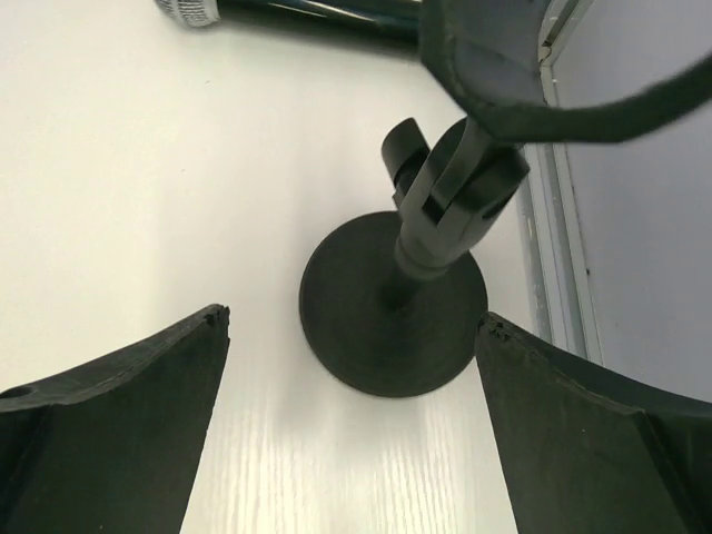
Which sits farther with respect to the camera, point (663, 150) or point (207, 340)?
point (663, 150)

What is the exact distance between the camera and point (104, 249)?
27.8cm

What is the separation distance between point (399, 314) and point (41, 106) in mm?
290

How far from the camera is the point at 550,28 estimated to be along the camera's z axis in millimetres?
347

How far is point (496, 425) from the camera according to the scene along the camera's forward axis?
0.126 metres

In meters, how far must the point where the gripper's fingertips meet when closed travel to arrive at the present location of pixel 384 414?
0.129

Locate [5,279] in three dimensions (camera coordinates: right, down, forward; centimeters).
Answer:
(-22.2, 0.8, 27.1)

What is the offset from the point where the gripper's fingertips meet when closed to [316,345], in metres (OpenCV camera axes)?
(-0.022, 0.029, 0.109)

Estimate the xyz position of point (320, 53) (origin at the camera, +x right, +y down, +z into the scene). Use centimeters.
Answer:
(-2.8, -15.9, 32.5)

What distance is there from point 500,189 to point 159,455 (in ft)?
0.325

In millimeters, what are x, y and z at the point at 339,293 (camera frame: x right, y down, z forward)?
(-11, 16, 261)

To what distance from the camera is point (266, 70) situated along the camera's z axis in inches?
12.55

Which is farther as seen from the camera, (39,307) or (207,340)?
(39,307)

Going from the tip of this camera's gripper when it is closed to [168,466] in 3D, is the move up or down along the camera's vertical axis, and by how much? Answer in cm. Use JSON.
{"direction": "down", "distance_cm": 3.0}

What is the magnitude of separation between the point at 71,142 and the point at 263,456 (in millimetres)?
247

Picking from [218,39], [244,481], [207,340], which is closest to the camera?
[207,340]

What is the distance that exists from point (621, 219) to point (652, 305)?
6.0 cm

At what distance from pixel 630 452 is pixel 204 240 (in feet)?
0.861

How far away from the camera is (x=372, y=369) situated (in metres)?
0.252

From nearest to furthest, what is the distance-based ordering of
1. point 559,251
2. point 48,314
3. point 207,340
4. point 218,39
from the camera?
point 207,340 → point 48,314 → point 559,251 → point 218,39

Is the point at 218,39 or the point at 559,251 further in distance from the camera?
the point at 218,39

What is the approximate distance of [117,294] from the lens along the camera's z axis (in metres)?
0.271

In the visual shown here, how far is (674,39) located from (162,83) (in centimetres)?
32.6

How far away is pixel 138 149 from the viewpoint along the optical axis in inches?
11.74

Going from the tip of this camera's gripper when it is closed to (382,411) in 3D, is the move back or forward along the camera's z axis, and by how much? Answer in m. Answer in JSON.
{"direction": "forward", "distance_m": 0.108}

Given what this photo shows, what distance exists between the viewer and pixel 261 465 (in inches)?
9.73

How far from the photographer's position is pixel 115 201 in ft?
0.943
